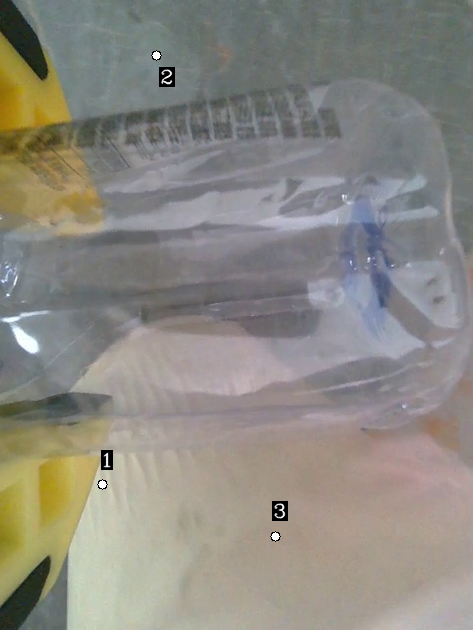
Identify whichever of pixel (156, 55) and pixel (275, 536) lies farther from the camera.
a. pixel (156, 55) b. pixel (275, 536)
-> a
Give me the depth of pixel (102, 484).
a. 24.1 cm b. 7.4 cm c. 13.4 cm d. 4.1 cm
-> a
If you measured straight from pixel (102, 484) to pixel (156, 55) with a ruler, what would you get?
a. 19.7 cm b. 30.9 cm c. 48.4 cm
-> b
